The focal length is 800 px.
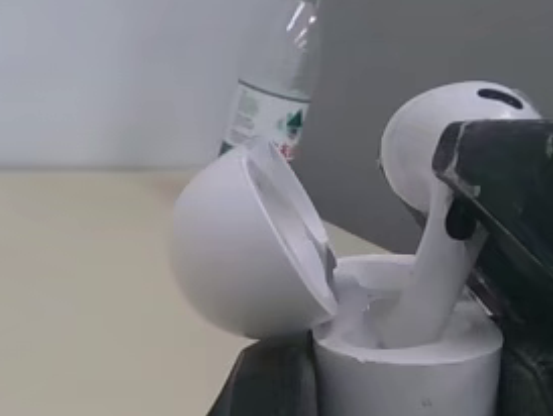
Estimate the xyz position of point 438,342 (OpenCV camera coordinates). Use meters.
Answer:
(0.016, 0.014, 0.078)

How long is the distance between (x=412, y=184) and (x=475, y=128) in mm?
13

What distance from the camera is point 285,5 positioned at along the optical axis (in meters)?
0.671

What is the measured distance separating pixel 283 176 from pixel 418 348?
0.026 meters

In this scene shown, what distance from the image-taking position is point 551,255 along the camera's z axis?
0.077 metres

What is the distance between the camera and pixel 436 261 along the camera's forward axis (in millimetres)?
78

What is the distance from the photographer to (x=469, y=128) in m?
0.077

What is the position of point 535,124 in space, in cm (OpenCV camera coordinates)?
(2.6, -0.8, 8.0)

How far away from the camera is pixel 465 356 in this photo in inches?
2.95

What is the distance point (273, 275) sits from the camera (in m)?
0.081

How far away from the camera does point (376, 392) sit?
3.02 inches

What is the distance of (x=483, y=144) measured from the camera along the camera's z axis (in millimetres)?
77

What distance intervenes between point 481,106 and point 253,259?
0.104 feet

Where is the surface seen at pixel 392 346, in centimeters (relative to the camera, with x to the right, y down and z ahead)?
(1.2, 1.4, 8.1)

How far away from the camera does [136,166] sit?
802 millimetres

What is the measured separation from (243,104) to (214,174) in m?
0.587
